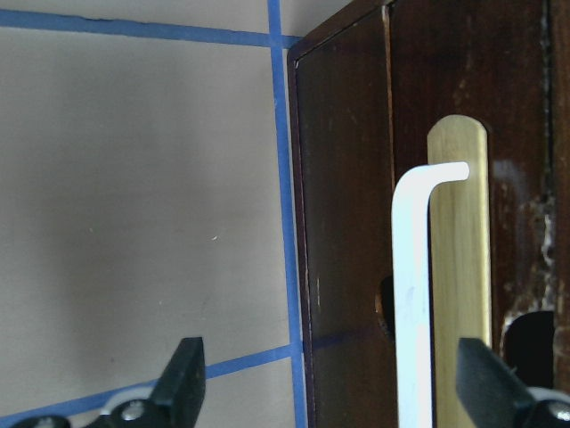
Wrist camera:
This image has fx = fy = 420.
camera to the thin white handle at <413, 294> distance pls
(in millimeters)
180 mm
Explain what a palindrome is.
A palindrome is a word or phrase that reads the same forwards and backwards, such as "level".
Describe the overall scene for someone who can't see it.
A dark, worn wooden surface on the right holds a brass-coloured plate with a pale, curved handle in front of it. To the left are large grey tiles separated by blue lines. Dark gripper fingers show at the bottom edge of the view.
I want to know how far the point at <343, 223> is from the camera. (in millimeters)
280 mm
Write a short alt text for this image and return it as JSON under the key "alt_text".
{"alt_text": "A pale curved handle on a brass-coloured plate, fixed to dark wood beside a tiled floor with blue lines"}
Let me know the depth of the surface at <461, 189>. (in millimeters)
185 mm
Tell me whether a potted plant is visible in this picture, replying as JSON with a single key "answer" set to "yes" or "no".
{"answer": "no"}
How far off is the brass plate at <459, 267> from whoever took this picture in millimeters?
189 mm
